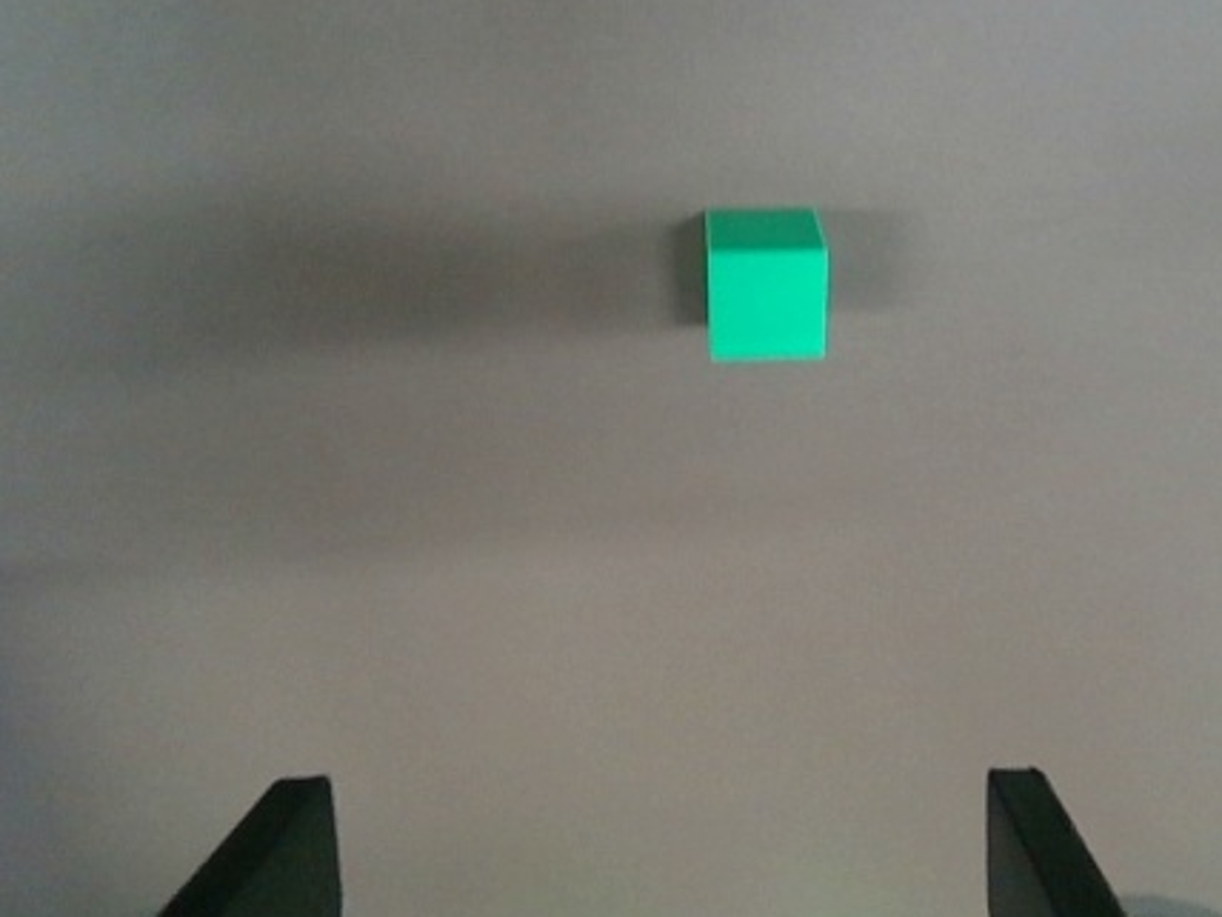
Can you tell whether the green cube at pixel <766, 252> is broader than 0.02 m? Write 1 for yes and 0 for no.
1
How far is the green cube at pixel <766, 252> from where the picture was taken, in m? Number only.
0.319
